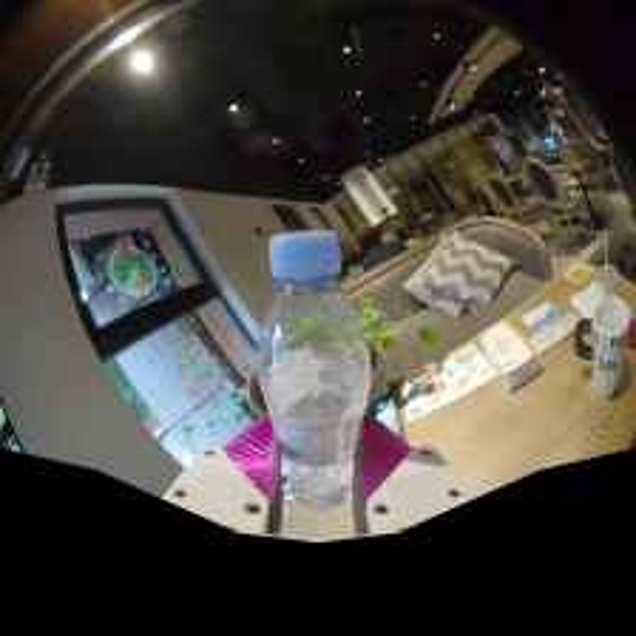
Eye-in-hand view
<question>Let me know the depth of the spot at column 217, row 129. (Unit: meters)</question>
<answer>1.872</answer>
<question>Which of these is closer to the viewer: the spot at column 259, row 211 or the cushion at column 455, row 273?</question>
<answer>cushion at column 455, row 273</answer>
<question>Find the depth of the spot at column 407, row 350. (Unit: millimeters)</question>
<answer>1141</answer>
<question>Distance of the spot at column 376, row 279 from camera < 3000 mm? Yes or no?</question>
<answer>yes</answer>
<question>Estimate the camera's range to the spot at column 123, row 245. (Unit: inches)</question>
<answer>45.1</answer>
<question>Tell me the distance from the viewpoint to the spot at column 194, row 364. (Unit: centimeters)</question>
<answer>132.7</answer>
